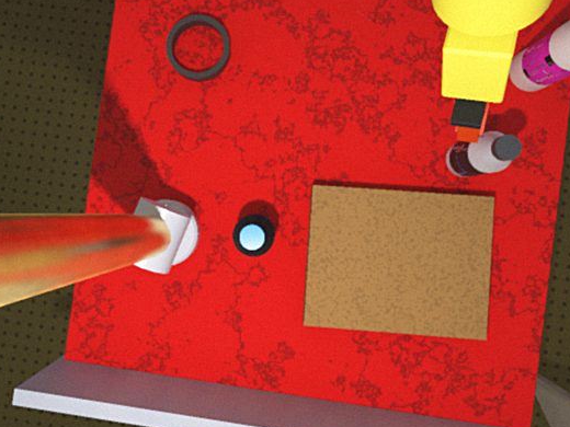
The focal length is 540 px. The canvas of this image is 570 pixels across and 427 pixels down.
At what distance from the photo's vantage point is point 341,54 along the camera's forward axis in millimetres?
792

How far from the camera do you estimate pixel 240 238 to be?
2.172 ft

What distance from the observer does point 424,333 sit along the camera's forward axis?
758mm

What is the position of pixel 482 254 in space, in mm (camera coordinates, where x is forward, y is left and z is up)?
(758, -267, -55)

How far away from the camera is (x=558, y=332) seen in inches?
68.64

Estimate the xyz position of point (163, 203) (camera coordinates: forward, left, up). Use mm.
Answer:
(755, 170, 15)

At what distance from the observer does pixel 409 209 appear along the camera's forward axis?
0.757 m

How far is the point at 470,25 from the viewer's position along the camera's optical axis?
33.6 centimetres

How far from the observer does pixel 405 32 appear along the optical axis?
793 mm

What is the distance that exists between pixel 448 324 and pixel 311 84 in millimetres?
385

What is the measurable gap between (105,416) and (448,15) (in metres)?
0.588

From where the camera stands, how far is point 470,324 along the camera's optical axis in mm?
759

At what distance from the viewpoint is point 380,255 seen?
29.79 inches

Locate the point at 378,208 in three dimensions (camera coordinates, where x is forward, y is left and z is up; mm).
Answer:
(756, -128, 7)
